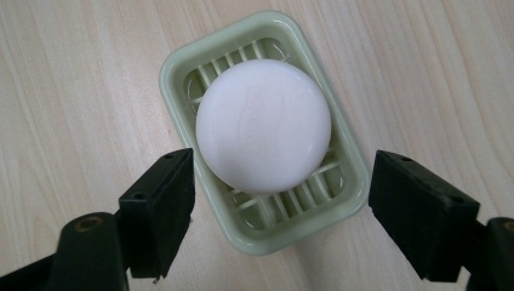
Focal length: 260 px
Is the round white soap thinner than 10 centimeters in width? yes
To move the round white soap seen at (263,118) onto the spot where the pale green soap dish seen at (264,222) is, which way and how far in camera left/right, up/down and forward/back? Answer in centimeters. right: 0.2 centimeters, down: 5.7 centimeters and forward: 3.5 centimeters
